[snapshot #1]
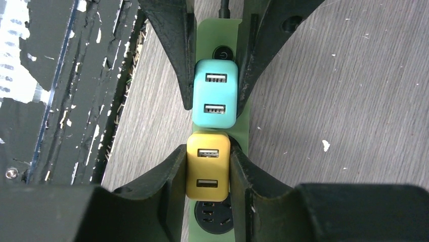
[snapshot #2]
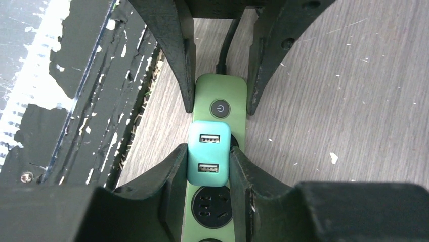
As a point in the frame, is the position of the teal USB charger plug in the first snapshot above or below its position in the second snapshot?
above
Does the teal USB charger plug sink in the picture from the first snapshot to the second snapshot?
yes
